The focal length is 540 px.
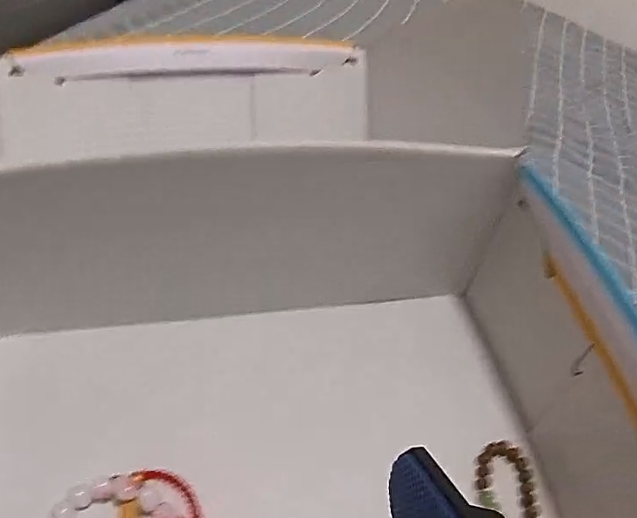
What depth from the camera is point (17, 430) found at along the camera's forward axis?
9.46 inches

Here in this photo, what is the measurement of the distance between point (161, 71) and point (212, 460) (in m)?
0.337

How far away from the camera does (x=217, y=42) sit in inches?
18.04

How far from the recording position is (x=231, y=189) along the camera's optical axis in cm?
26.4

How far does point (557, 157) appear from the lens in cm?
63.7

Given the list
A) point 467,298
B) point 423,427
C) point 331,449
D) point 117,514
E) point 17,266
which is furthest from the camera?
point 467,298

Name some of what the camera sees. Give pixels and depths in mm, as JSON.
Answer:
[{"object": "white box", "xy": [221, 231], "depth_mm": 279}]

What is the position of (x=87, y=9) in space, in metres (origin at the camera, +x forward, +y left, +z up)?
(0.799, 0.370, 0.448)

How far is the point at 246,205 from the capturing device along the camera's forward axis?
27.3 centimetres

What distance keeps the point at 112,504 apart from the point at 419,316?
0.228 meters

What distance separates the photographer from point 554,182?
0.579 m

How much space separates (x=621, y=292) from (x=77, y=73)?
43.5cm

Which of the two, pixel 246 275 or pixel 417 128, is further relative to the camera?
pixel 417 128

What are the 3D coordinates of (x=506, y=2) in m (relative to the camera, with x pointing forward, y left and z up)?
(0.310, -0.133, 0.167)

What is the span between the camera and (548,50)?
0.925 metres

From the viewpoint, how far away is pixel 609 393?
0.246m

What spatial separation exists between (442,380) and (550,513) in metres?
0.109

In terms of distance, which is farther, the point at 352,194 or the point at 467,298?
the point at 467,298
